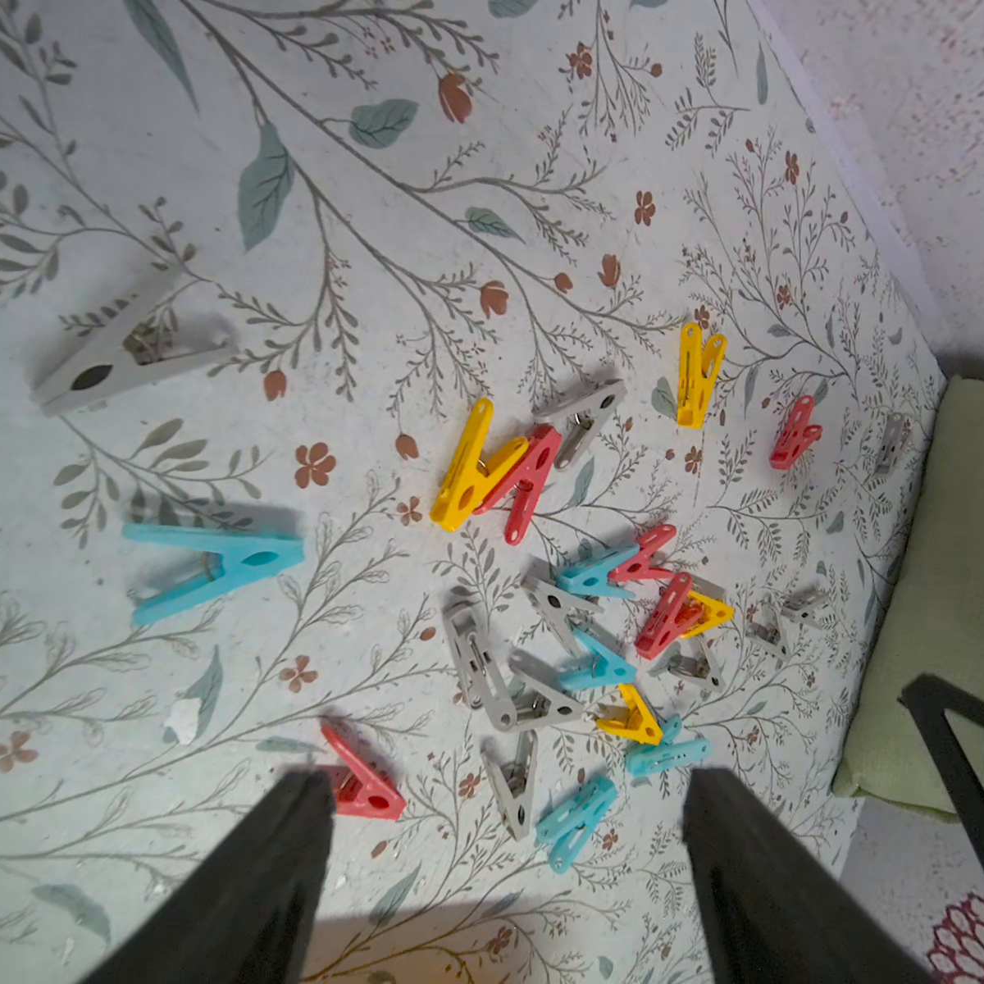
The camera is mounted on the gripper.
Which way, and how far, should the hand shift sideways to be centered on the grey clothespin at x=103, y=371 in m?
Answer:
Left by 0.124 meters
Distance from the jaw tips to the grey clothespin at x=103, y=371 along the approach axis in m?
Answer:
0.099 meters
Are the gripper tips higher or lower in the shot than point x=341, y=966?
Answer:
Higher
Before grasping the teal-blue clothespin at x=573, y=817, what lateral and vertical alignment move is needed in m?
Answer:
Right by 0.030 meters, then down by 0.217 meters
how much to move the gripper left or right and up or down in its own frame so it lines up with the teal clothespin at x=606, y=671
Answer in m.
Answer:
Right by 0.048 meters, then down by 0.143 meters
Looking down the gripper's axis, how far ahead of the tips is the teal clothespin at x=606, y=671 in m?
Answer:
0.175 meters
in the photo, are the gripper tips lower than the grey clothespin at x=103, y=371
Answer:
Yes
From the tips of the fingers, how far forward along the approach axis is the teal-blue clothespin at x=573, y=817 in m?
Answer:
0.142 meters
